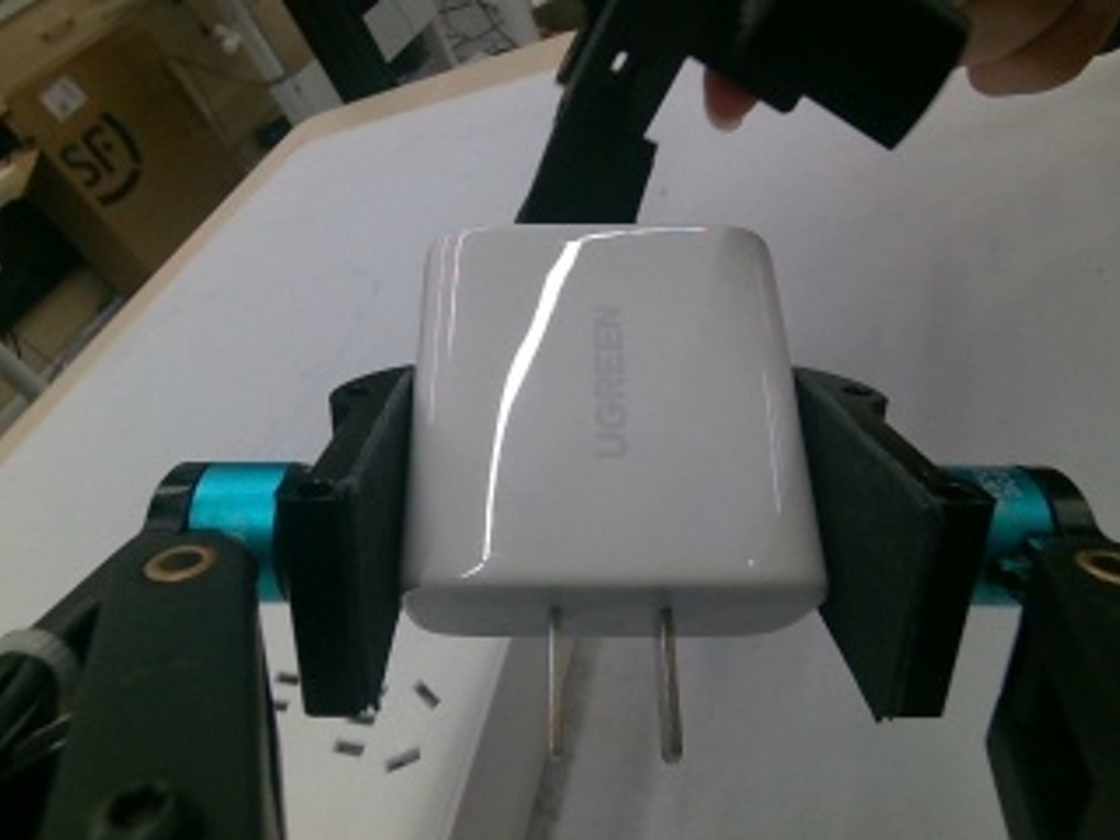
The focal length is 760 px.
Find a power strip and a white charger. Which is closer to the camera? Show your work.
Power strip: at (421, 771), depth ≈ 14.9 cm
White charger: at (610, 509), depth ≈ 7.8 cm
Comparison: 7.8 < 14.9
Closer to the camera: white charger
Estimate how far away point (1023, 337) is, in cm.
19.9
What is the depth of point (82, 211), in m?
2.280
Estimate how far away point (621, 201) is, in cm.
15.8
